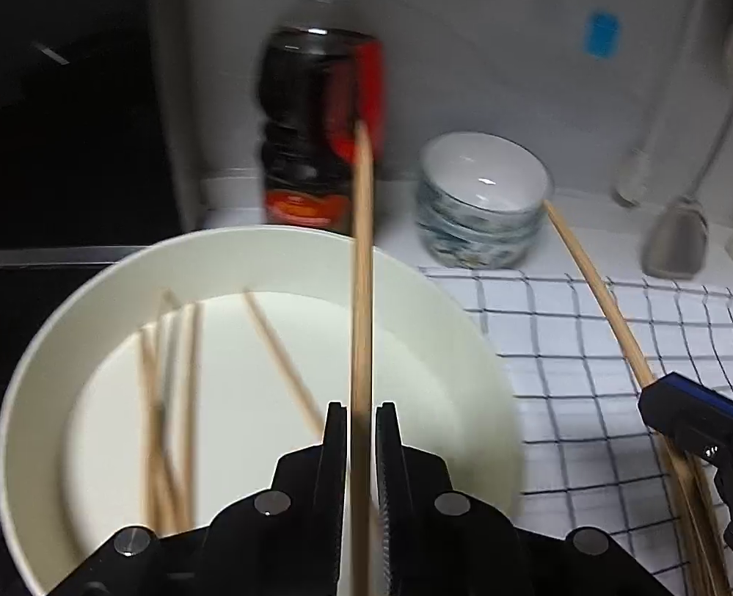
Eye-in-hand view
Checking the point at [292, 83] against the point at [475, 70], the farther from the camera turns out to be the point at [475, 70].
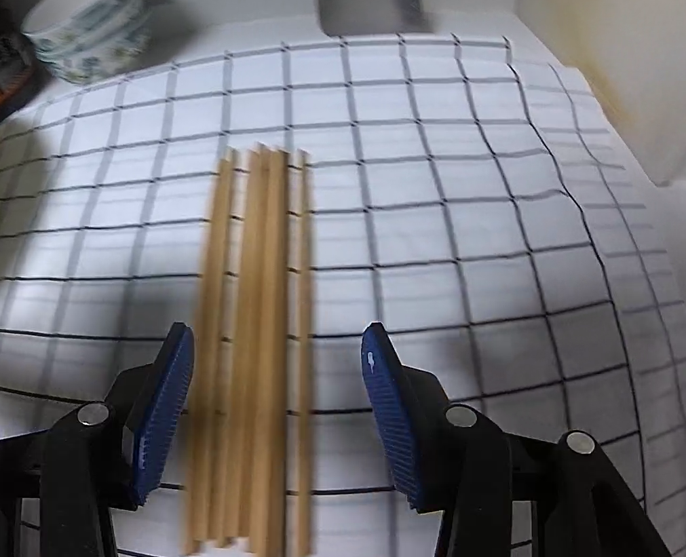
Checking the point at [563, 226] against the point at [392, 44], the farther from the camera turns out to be the point at [392, 44].
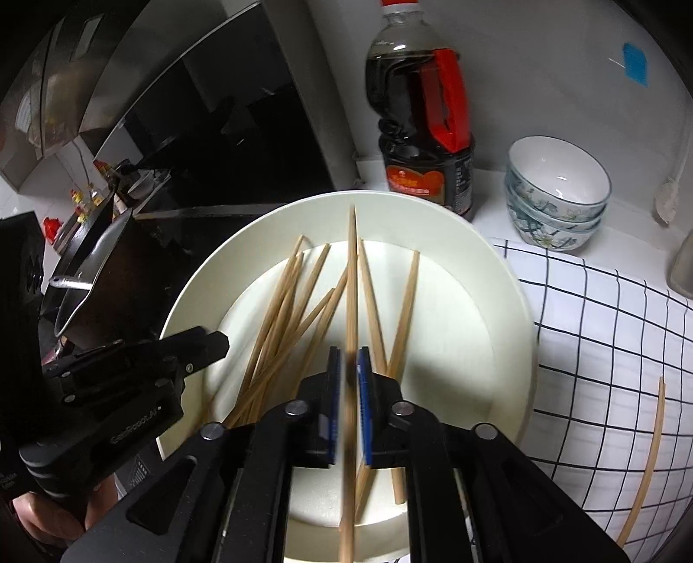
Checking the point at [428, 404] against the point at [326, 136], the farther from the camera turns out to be the point at [326, 136].
